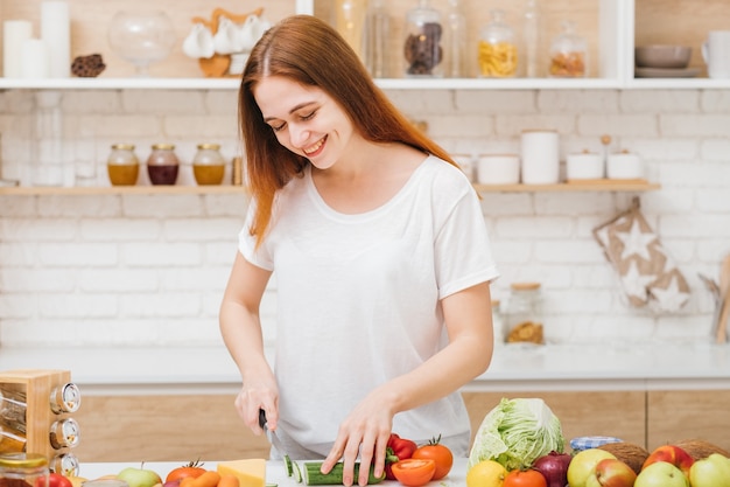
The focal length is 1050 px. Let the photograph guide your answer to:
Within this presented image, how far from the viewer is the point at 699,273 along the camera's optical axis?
3.91 metres

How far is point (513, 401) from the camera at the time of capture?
1854 millimetres

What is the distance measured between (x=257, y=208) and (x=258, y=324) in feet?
0.89

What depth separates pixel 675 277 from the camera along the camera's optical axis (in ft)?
12.6

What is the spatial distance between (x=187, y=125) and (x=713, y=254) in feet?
6.61

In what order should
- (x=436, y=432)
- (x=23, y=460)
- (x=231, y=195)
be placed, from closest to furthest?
(x=23, y=460) < (x=436, y=432) < (x=231, y=195)

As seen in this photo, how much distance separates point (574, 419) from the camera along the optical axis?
3320mm

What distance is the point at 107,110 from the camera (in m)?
3.87

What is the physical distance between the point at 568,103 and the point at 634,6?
438mm

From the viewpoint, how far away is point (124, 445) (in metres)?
3.32

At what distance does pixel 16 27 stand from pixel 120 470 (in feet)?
7.14

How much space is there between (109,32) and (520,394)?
1.85 m

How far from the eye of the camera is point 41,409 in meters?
1.77

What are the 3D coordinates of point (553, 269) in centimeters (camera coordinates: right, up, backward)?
(70, -10, -392)

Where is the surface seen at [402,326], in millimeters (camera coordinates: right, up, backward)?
(77, -169, -2143)

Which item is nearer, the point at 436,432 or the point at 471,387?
the point at 436,432

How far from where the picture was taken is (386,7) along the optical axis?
3.83 m

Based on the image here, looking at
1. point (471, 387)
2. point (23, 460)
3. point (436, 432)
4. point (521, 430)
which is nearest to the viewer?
point (23, 460)

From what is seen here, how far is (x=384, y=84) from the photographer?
11.5ft

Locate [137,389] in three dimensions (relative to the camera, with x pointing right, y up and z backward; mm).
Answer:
(-720, -460, -3314)

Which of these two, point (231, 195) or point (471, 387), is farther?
point (231, 195)

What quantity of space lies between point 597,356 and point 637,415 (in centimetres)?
31

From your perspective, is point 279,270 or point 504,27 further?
point 504,27
